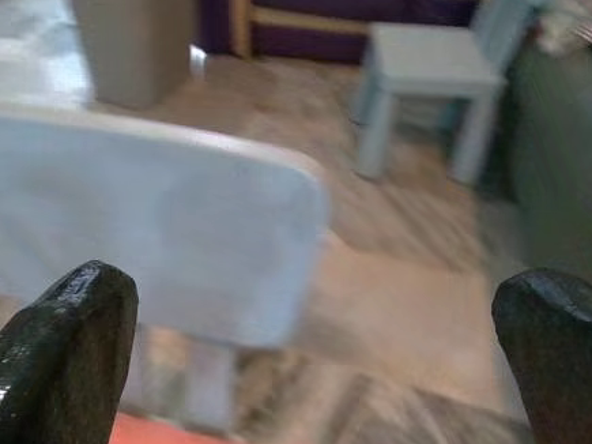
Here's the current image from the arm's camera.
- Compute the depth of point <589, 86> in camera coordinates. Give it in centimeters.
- approx. 97.8 centimeters
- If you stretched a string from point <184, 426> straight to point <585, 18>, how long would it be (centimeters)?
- approx. 102.5 centimeters
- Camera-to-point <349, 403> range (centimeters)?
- approx. 95.7 centimeters
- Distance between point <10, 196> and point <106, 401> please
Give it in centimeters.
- approx. 41.3 centimeters
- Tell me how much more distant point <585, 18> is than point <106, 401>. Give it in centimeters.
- approx. 99.3 centimeters
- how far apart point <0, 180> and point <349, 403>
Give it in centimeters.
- approx. 71.0 centimeters
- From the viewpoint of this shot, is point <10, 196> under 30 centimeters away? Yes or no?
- no
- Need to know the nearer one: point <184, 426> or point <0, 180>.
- point <0, 180>
